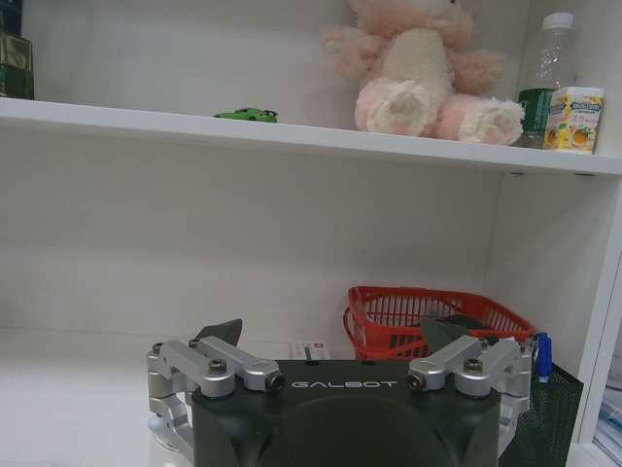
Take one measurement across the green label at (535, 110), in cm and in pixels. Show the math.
True span ≈ 5.5 cm
Edges: (535, 89), (535, 131)
Apparent span = 131 - 89 = 42 px
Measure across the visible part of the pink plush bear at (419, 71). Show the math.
True span ≈ 22.0 cm
Edges: (339, 71), (501, 71)
Apparent span = 501 - 339 = 162 px
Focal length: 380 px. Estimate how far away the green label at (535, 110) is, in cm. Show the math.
Depth = focal length * true span / apparent span = 380 * 5.5 / 42 = 49.8 cm
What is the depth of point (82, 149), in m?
0.598
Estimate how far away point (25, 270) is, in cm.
62.7
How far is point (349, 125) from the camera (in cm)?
61.9
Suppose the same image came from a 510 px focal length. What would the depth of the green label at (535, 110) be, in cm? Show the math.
Depth = focal length * true span / apparent span = 510 * 5.5 / 42 = 66.8 cm
